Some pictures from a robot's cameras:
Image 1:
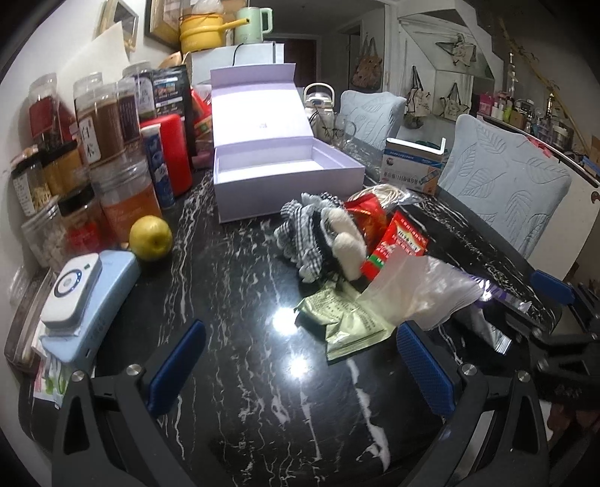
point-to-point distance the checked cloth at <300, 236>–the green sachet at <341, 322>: 0.084 metres
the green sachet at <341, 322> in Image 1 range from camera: 0.169 metres
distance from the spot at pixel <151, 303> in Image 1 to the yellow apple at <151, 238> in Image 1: 0.071 metres
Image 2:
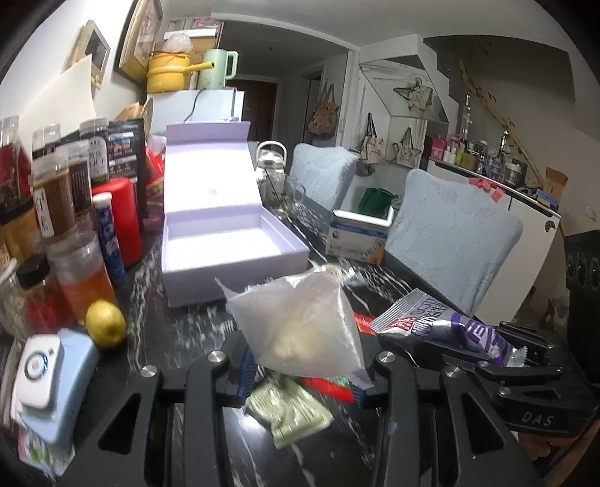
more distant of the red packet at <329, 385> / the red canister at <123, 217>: the red canister
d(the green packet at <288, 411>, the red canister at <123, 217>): 0.377 metres
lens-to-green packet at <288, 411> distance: 0.171 metres
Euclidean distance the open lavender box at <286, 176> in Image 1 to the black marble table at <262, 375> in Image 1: 0.238 metres
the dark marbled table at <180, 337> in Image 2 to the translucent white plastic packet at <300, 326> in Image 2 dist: 0.231 metres
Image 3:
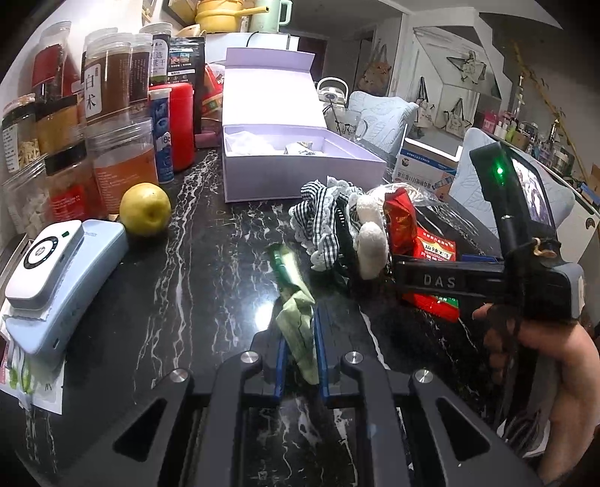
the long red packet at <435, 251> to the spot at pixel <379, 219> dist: 0.108 metres
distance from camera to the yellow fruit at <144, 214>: 0.170 metres
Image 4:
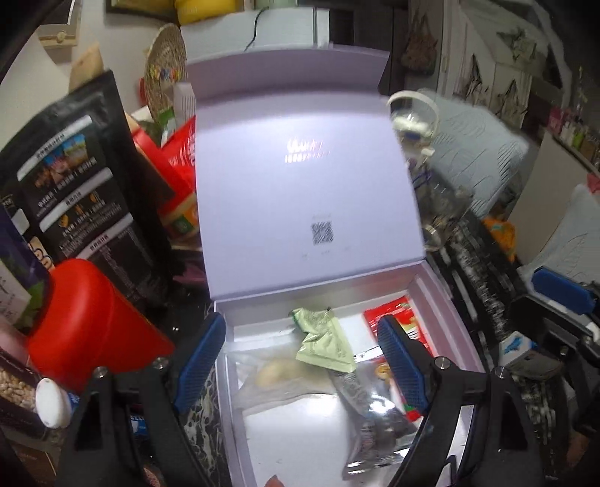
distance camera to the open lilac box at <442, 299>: 0.196 metres
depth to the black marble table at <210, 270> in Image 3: 0.179 metres
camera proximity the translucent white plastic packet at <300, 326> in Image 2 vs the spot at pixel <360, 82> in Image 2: the translucent white plastic packet at <300, 326> in Image 2
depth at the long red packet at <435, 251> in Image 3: 0.223 metres
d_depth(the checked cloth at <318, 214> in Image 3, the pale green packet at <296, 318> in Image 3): 0.077 metres
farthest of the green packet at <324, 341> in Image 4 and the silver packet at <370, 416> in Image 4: the green packet
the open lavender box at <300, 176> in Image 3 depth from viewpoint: 0.273 metres
